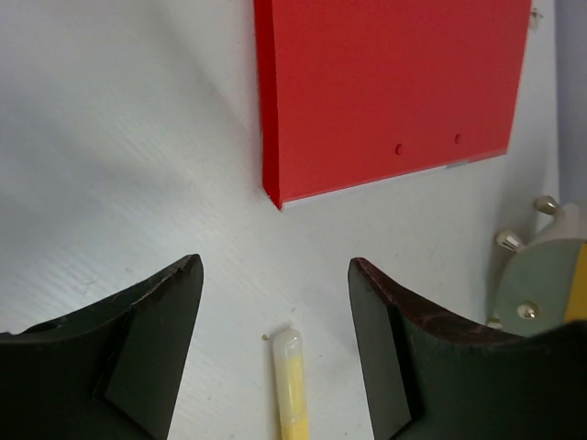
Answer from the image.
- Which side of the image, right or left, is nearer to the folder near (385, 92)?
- Right.
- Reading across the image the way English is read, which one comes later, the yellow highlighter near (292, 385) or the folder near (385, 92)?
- The folder.
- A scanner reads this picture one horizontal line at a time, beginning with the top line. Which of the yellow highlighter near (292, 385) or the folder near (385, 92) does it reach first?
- The folder.
